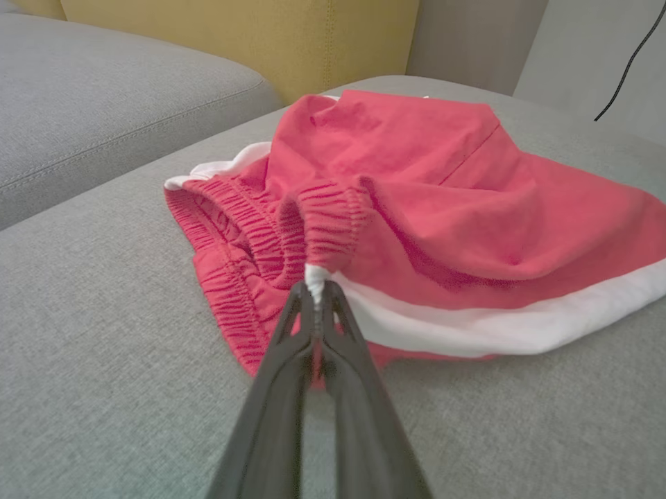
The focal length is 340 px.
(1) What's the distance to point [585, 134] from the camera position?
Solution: approx. 36.6 cm
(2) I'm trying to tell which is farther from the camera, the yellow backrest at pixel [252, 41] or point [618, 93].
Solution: point [618, 93]
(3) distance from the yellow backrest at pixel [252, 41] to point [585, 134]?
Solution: approx. 55.4 cm
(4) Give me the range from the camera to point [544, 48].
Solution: approx. 84.5 cm
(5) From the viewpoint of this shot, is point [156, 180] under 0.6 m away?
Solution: yes
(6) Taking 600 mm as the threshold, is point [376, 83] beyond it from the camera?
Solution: no
